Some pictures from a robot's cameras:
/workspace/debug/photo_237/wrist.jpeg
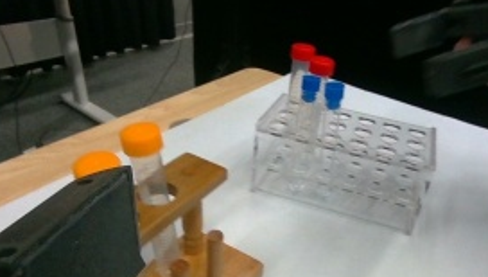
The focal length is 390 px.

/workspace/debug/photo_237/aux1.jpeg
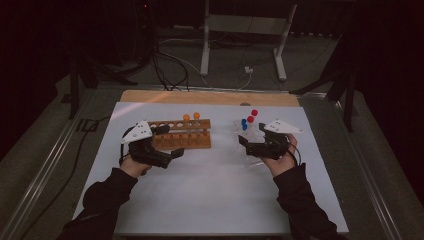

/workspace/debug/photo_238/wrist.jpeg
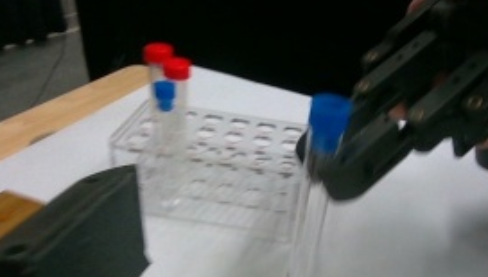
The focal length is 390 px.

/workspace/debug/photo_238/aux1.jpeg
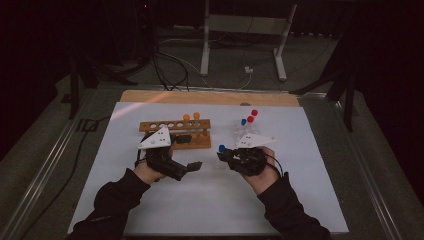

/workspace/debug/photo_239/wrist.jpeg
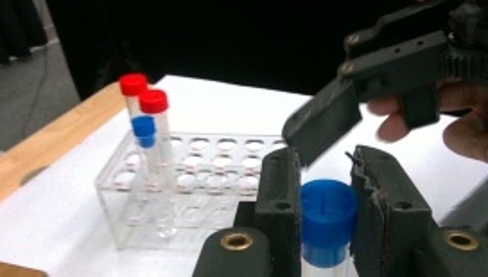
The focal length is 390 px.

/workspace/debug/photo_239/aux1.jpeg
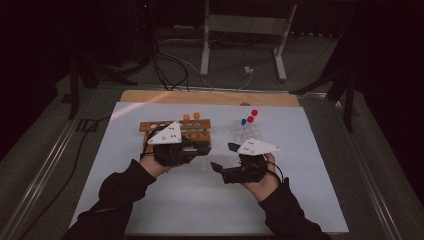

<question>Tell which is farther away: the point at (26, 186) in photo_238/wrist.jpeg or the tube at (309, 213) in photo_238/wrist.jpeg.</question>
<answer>the point at (26, 186) in photo_238/wrist.jpeg</answer>
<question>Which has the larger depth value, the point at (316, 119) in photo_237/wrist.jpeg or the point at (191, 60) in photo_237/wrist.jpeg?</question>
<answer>the point at (191, 60) in photo_237/wrist.jpeg</answer>
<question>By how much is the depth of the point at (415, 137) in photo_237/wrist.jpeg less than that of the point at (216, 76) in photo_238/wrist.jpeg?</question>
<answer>0.28 metres</answer>
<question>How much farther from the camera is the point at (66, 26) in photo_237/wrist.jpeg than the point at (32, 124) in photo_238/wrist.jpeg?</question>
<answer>1.15 metres</answer>
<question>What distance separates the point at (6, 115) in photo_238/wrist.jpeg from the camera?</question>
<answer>around 1.70 metres</answer>
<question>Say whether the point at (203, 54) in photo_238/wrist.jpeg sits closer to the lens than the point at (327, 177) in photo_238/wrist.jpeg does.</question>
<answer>no</answer>
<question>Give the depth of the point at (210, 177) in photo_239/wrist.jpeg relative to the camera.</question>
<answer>around 0.31 metres</answer>
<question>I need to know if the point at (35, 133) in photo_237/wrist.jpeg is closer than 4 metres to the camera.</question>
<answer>yes</answer>
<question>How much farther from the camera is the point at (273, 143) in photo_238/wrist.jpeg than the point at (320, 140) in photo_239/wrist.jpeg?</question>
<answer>0.15 metres</answer>
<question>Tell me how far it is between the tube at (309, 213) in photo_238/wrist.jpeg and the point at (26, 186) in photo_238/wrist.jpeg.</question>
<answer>around 0.30 metres</answer>
